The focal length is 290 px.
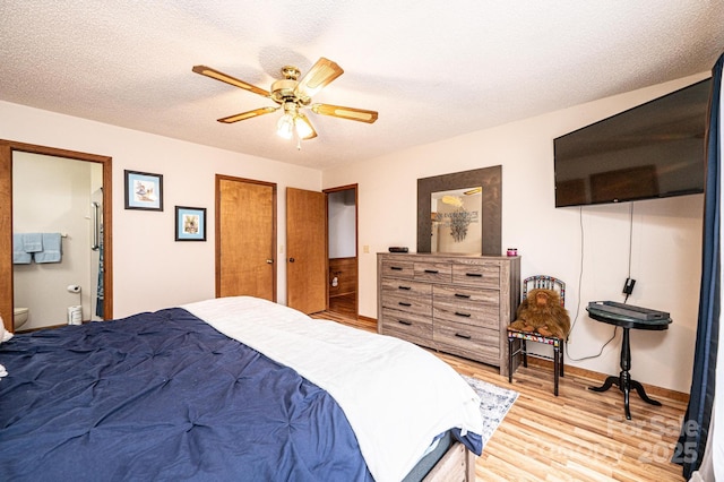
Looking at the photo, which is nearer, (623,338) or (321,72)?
(321,72)

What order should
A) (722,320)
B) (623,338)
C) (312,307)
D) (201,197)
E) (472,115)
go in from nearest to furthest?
(722,320) < (623,338) < (472,115) < (201,197) < (312,307)

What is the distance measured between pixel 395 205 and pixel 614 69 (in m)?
2.48

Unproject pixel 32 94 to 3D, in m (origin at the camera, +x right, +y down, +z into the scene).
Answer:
(-2.67, -1.19, 2.38)

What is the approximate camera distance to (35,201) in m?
3.77

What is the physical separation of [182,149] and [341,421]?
371 cm

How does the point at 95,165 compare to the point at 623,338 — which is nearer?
the point at 623,338

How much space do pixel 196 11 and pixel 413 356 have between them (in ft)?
6.76

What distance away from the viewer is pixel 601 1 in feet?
4.80

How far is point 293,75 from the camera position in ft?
6.52

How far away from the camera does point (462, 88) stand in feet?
7.55

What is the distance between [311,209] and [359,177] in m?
0.95

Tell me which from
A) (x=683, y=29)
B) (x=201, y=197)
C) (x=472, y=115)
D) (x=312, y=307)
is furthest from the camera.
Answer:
(x=312, y=307)

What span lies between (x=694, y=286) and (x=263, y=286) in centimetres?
441

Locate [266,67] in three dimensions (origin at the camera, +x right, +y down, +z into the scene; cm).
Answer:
(-65, -118, 201)

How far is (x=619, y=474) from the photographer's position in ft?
5.28

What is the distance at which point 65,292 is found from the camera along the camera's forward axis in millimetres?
4000

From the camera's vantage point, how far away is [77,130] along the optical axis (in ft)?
9.37

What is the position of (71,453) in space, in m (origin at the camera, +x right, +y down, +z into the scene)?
(-0.75, 0.55, 0.76)

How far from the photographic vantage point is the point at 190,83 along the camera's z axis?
7.23ft

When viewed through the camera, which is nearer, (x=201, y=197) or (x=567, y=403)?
(x=567, y=403)

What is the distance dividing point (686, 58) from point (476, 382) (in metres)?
2.77

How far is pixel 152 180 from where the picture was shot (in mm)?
3305
